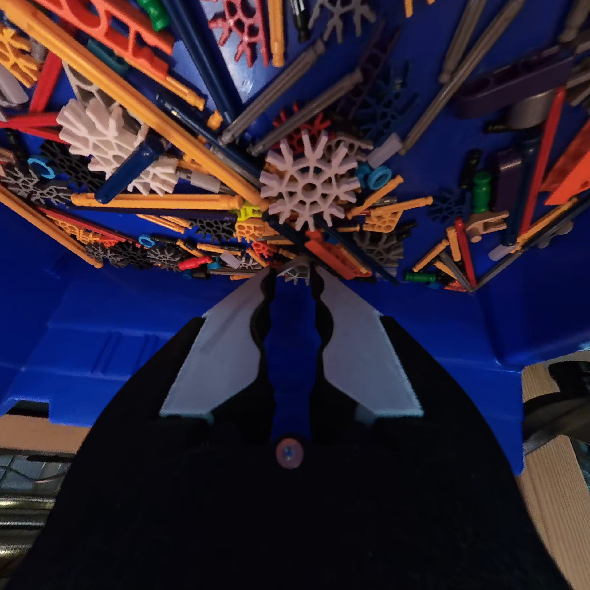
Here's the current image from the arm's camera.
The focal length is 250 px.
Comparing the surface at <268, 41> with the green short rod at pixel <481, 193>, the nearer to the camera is the surface at <268, 41>.
